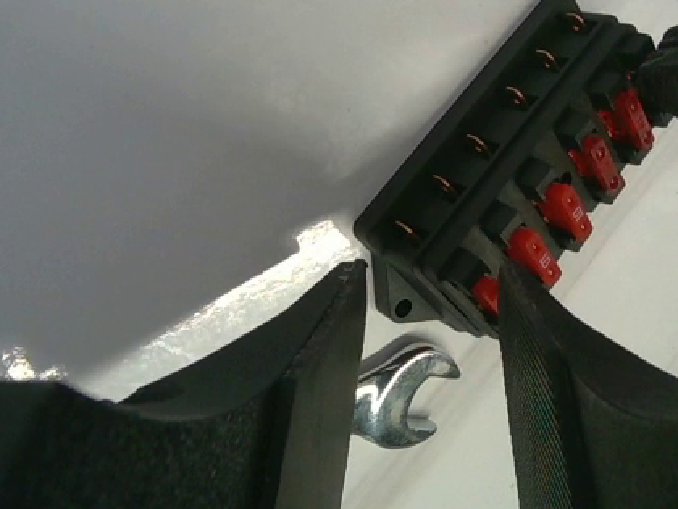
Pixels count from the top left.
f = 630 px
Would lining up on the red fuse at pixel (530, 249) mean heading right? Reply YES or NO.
YES
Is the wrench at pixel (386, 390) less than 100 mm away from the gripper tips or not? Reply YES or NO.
YES
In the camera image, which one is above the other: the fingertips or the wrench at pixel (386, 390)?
the fingertips
